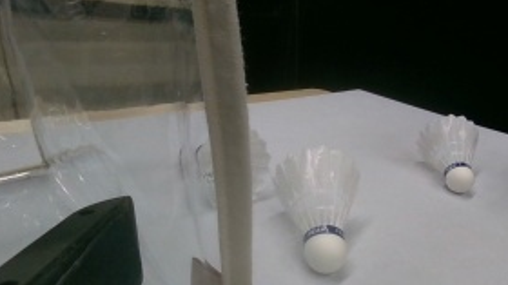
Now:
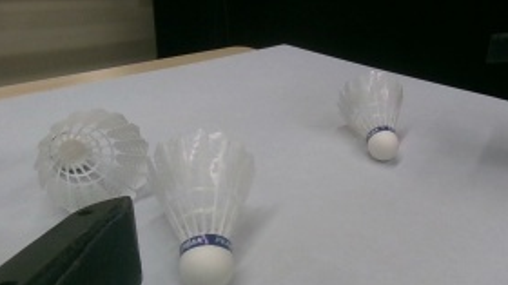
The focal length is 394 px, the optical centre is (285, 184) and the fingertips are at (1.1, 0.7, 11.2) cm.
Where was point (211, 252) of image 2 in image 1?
[331, 239]
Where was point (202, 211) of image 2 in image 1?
[323, 208]
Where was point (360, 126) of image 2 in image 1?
[438, 161]
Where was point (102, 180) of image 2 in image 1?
[228, 183]
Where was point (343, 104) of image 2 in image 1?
[423, 142]
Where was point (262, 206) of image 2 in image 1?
[358, 216]
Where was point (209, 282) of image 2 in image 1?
[328, 263]
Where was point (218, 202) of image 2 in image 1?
[336, 202]
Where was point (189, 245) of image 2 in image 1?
[314, 233]
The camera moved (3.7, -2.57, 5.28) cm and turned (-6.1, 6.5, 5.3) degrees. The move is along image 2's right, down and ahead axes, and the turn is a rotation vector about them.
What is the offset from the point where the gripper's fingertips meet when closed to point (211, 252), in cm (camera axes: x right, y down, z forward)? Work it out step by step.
Match in image 1: (331, 239)
Lens distortion: small
Corrected for the turn = (331, 239) rotated by (6.1, -6.5, -5.3) degrees = (289, 194)
Shift in x = 289 - 211 = 78 px
Pixels from centre = 289 - 285 = 4 px
Depth = (focal length * move right - pixels from centre * move ahead) / shift = (394 * 3.7 - 4 * 5.28) / 78 = (1457.8 - 21.12) / 78 = 1436.68 / 78 = 18.4 cm
Right of the camera = (x - centre x) * depth / focal length = (211 - 285) * 18.4 / 394 = -3.5 cm
Down from the camera = (y - centre y) * depth / focal length = (252 - 184) * 18.4 / 394 = 3.2 cm
From the fingertips = (right, down, depth) - fingertips = (-3.5, 3.2, 18.4) - (1.1, 0.7, 11.2) = (-4.6, 2.5, 7.2) cm
Between the fingers? no
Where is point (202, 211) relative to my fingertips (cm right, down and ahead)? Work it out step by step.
Match in image 1: (323, 208)
Lens distortion: small
Corrected for the turn = (323, 208) rotated by (6.1, -6.5, -5.3) degrees = (278, 164)
Shift in x = 278 - 202 = 76 px
Pixels from centre = 278 - 285 = -7 px
Depth = (focal length * move right - pixels from centre * move ahead) / shift = (394 * 3.7 - (-7) * 5.28) / 76 = (1457.8 - (-36.96)) / 76 = 1494.76 / 76 = 19.7 cm
Right of the camera = (x - centre x) * depth / focal length = (202 - 285) * 19.7 / 394 = -4.1 cm
Down from the camera = (y - centre y) * depth / focal length = (211 - 184) * 19.7 / 394 = 1.3 cm
From the fingertips = (right, down, depth) - fingertips = (-4.1, 1.3, 19.7) - (1.1, 0.7, 11.2) = (-5.2, 0.6, 8.5) cm
Between the fingers? no
